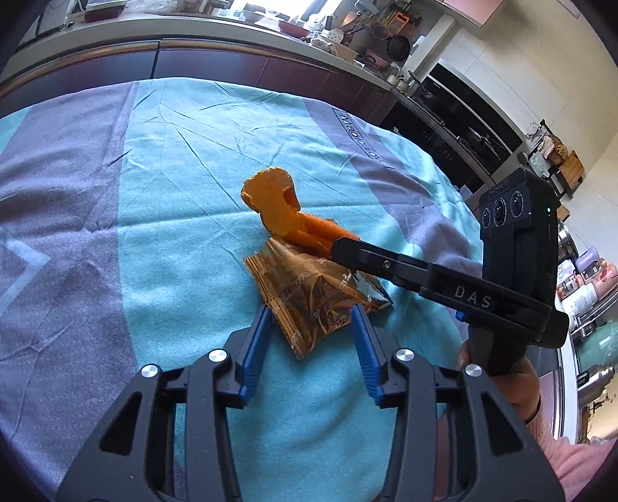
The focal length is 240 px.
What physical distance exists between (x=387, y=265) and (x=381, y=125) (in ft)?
4.847

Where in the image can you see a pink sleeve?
(573, 466)

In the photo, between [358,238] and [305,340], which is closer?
[305,340]

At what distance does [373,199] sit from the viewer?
0.259 m

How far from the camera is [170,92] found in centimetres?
19.7

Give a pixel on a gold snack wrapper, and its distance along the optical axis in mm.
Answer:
[301, 286], 123 mm

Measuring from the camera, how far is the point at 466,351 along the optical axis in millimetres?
135

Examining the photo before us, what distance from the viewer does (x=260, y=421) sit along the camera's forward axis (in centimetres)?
9.0

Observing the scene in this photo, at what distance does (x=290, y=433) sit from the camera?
0.092 metres

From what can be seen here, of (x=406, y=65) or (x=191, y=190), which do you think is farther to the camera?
(x=406, y=65)

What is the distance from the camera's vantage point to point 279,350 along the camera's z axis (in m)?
0.117

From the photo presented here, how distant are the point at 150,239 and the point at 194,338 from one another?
62mm

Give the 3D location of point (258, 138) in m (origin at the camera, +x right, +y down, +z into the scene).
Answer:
(-0.054, -0.115, 0.222)

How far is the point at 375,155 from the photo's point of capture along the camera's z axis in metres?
0.344

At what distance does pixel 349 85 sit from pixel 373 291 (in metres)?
1.092

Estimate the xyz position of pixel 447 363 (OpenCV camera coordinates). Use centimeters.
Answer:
(12.2, 10.1, 16.8)

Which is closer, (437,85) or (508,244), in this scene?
(508,244)

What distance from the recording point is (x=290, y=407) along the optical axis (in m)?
0.101

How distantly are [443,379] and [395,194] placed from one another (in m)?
0.268
